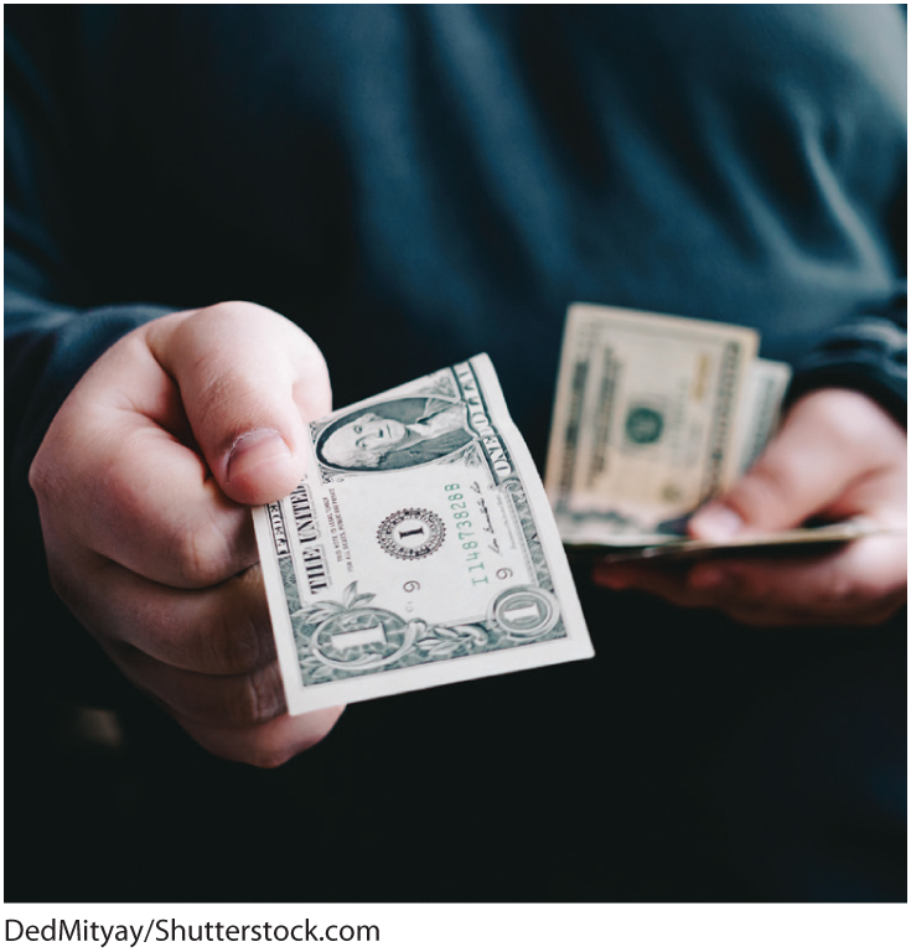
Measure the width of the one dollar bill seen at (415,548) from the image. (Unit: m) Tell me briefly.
I'd say 0.076 meters.
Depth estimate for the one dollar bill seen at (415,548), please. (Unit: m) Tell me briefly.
0.217 meters, roughly.
